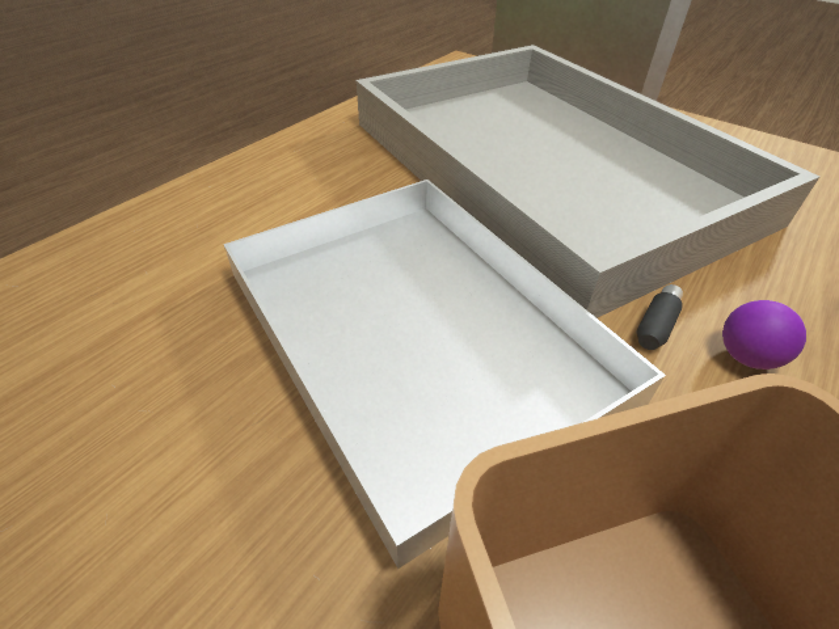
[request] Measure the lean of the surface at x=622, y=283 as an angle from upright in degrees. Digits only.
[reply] 0
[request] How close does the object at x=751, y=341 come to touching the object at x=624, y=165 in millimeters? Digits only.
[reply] 46
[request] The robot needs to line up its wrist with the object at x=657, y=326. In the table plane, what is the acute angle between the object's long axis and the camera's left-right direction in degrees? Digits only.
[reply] 56
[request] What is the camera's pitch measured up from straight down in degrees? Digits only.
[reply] 45
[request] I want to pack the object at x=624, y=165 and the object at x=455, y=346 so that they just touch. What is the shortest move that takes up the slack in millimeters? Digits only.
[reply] 12
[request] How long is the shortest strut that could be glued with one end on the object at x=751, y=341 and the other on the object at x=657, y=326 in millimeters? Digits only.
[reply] 23
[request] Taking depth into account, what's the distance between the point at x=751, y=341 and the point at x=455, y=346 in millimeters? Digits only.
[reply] 153
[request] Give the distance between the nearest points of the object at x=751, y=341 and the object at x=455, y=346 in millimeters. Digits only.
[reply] 56
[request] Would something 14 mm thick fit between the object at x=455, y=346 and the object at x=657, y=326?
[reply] yes
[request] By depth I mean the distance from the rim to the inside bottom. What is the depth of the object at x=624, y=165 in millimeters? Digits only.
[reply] 33
